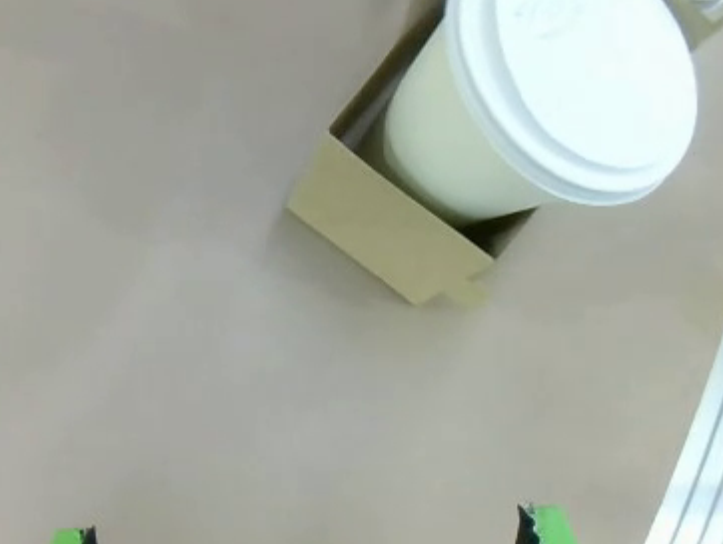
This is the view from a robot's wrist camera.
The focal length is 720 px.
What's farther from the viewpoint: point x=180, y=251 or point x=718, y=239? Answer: Point x=718, y=239
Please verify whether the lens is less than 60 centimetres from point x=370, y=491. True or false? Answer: True
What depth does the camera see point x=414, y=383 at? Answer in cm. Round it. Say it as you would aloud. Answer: Thirty-five centimetres
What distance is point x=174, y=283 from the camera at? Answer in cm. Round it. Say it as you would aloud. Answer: Thirty-three centimetres
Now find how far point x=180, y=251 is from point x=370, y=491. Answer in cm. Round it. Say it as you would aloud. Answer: Fifteen centimetres
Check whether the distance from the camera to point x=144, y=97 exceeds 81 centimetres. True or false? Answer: False
